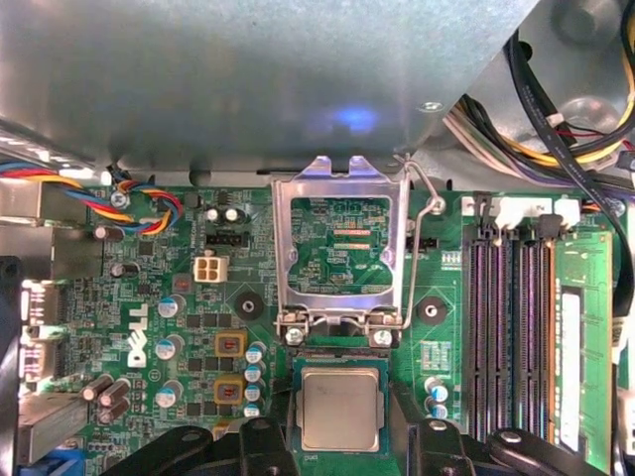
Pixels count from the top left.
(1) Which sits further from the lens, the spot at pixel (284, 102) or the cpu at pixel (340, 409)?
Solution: The cpu at pixel (340, 409), by depth.
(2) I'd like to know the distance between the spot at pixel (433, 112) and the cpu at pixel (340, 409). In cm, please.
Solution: approx 11.3 cm
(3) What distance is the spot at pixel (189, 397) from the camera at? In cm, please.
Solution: Approximately 16.3 cm.
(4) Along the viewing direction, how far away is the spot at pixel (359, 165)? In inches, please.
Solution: The depth is 5.3 in.
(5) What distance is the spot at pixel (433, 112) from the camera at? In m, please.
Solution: 0.101 m, roughly.
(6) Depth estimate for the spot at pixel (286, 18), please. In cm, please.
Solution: Around 6.2 cm.
